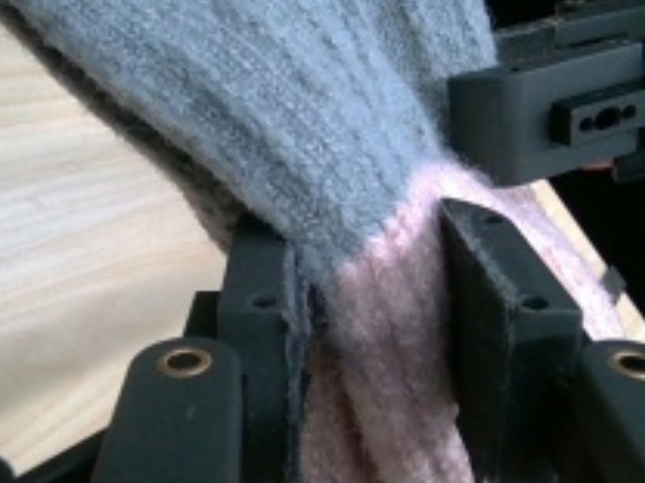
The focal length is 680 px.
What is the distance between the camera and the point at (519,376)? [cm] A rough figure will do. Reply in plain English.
The scene depth at the point at (519,376) is 7 centimetres.
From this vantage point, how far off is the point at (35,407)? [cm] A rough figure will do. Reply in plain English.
From the viewpoint of this photo, the point at (35,407) is 24 centimetres away.
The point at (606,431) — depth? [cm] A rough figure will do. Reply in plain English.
In camera coordinates, the point at (606,431) has a depth of 6 centimetres.
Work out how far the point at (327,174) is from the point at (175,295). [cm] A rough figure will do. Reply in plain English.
Taking depth into account, the point at (327,174) and the point at (175,295) are 22 centimetres apart.
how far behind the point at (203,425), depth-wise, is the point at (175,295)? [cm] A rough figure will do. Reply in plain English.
In this image, the point at (175,295) is behind the point at (203,425) by roughly 24 centimetres.
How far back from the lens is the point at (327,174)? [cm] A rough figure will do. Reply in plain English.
The point at (327,174) is at a depth of 9 centimetres.
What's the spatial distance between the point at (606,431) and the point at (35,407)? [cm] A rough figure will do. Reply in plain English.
In the real scene, the point at (606,431) and the point at (35,407) are separated by 22 centimetres, point to point.
